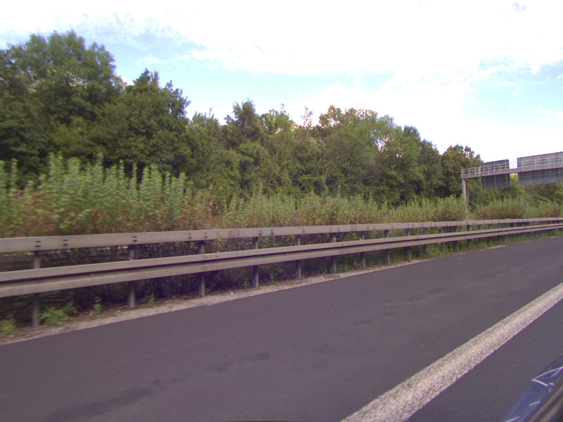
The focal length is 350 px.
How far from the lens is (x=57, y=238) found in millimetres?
4800

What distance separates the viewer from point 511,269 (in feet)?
30.4

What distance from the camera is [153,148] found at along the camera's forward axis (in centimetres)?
2502

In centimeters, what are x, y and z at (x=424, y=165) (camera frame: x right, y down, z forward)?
(1936, -603, 4862)

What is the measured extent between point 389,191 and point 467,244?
34.4 metres

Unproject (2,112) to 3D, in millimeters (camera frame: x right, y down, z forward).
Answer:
(-15865, -5398, 19004)

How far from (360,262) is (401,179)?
4316 centimetres

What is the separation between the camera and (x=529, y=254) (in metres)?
12.1

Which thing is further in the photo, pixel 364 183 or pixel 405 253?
pixel 364 183

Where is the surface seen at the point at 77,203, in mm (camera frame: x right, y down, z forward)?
(-2952, -100, 4911)

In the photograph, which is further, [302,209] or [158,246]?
[302,209]

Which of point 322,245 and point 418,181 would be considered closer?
point 322,245

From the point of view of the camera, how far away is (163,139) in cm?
2578

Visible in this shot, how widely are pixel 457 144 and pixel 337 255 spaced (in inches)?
2642

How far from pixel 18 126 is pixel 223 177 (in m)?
15.6

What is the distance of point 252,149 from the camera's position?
3325 centimetres

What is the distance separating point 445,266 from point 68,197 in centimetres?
892

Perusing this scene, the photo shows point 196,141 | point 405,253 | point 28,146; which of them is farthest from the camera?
point 196,141

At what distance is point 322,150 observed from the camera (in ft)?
150

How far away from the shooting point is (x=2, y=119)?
19.0 metres

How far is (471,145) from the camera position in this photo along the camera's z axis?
66982 millimetres

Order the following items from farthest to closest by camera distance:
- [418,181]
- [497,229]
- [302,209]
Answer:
[418,181], [497,229], [302,209]

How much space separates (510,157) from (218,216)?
192 ft
